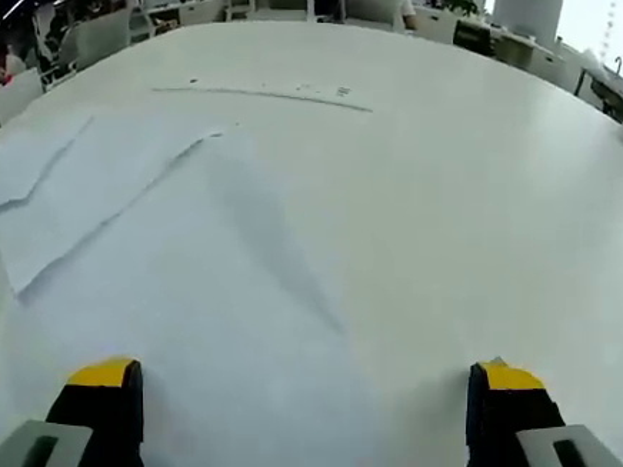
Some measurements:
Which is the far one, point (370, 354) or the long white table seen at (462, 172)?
the long white table seen at (462, 172)

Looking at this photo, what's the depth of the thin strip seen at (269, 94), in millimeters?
roughly 299 millimeters

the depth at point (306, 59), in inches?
roughly 15.9 inches

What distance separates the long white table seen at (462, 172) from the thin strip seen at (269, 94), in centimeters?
roughly 21.1 centimeters

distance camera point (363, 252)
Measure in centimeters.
roughly 15.6 centimeters

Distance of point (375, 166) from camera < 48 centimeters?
yes

